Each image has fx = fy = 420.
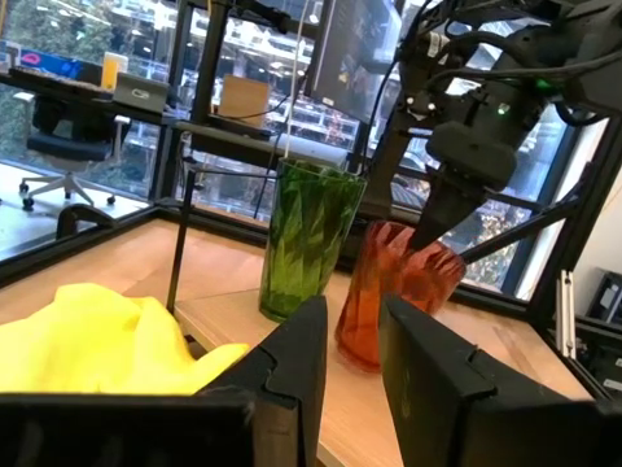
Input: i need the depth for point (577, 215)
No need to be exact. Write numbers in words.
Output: Sixty-four centimetres
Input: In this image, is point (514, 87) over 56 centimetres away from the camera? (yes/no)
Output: No
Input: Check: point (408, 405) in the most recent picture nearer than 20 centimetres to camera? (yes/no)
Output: Yes
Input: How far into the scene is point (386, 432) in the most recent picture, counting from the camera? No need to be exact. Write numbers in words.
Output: Thirty-one centimetres
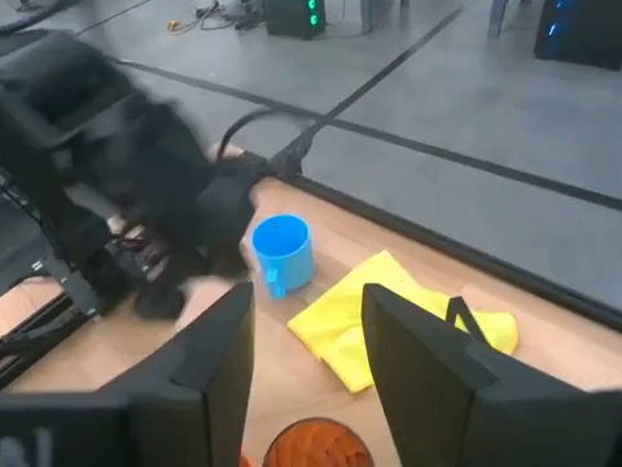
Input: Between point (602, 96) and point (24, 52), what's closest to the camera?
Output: Point (24, 52)
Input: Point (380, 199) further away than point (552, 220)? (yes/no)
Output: Yes
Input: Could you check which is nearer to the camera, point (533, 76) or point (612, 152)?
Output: Point (612, 152)
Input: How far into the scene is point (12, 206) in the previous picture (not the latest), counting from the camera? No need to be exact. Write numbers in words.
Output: One hundred ninety-six centimetres
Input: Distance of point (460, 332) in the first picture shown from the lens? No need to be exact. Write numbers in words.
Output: Sixty centimetres
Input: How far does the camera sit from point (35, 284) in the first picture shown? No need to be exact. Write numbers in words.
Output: Forty-four centimetres
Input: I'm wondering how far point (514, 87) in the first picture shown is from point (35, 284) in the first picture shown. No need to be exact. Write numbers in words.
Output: Fifty centimetres
